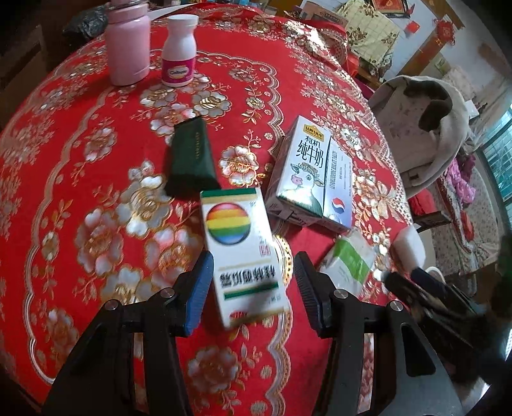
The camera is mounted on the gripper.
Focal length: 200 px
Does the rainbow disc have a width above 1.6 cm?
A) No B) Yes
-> B
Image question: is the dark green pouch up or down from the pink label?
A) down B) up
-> A
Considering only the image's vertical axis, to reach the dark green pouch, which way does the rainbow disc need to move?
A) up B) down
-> A
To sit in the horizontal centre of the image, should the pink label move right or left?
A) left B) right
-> B
